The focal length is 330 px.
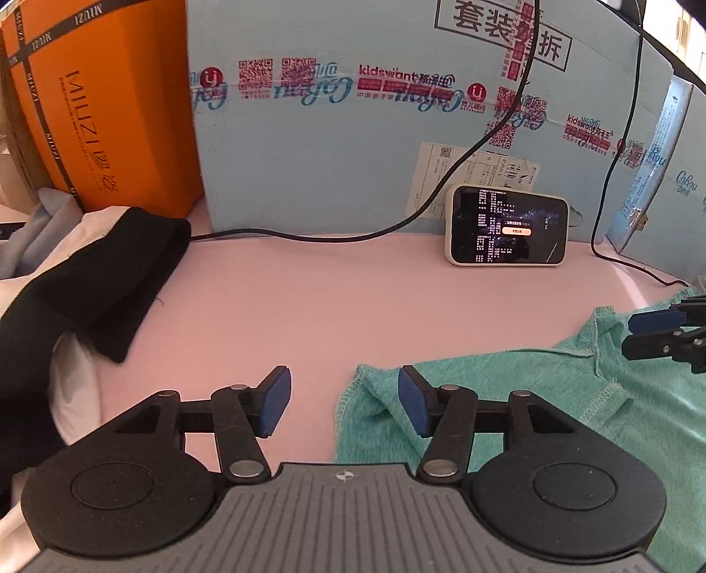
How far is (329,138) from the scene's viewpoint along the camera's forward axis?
23.0 centimetres

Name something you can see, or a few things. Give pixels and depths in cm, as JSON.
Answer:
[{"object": "dark garment", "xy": [97, 287], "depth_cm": 19.2}, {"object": "orange box", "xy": [102, 102], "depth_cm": 18.2}, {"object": "blue box", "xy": [336, 146], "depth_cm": 23.5}, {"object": "phone", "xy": [508, 226], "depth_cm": 27.9}]

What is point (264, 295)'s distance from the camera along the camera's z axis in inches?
9.58

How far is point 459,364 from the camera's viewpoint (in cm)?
20.4

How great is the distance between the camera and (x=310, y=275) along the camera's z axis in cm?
26.2

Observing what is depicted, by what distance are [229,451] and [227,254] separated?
22.9 cm

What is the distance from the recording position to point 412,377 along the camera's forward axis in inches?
4.85

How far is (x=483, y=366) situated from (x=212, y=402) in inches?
6.91

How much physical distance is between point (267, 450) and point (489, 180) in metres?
0.28

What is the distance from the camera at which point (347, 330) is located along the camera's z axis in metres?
0.23

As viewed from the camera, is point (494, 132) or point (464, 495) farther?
point (494, 132)

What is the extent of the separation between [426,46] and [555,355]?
248mm

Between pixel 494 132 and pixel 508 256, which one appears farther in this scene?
pixel 508 256

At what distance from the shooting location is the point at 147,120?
0.666 ft

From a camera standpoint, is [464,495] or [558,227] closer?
[464,495]

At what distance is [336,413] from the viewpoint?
0.18 m

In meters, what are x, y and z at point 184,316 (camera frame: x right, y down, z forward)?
(-0.117, 0.016, 0.224)

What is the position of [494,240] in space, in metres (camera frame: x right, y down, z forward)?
(0.141, -0.051, 0.280)
